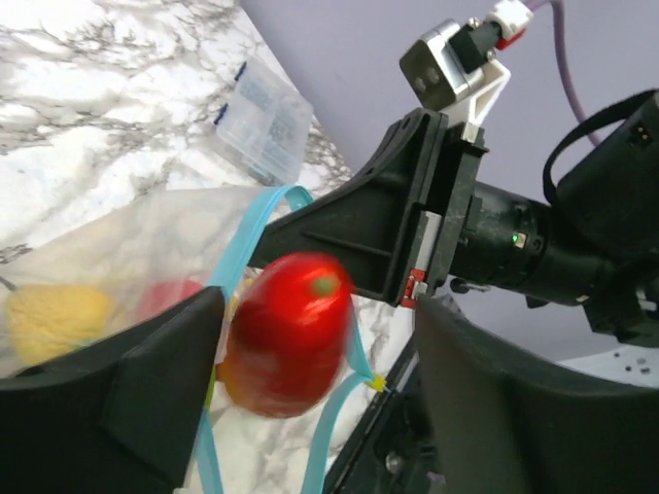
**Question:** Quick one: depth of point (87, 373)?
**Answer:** 7.2 centimeters

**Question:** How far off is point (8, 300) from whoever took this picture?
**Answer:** 33.3 centimeters

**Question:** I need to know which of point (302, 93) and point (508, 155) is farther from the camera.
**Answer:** point (302, 93)

